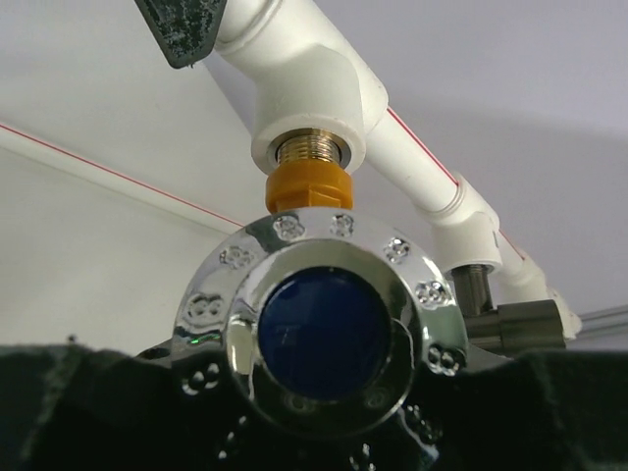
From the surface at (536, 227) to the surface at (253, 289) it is 82.0 centimetres.
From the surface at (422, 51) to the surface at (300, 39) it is 59.2 centimetres.
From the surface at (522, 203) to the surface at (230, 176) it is 55.8 centimetres.
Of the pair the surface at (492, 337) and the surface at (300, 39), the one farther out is the surface at (492, 337).
